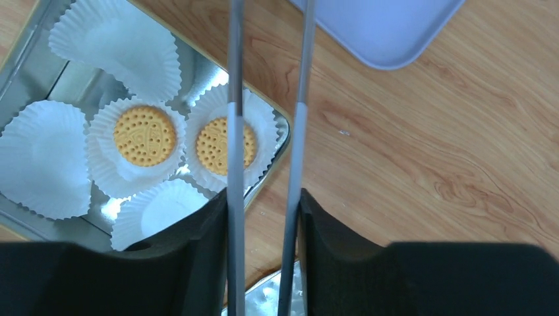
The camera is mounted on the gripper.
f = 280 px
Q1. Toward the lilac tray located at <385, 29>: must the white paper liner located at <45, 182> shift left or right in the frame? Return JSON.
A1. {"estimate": "right"}

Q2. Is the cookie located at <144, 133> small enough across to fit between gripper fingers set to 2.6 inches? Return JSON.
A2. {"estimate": true}

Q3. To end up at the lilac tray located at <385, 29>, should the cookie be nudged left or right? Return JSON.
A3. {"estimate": "right"}

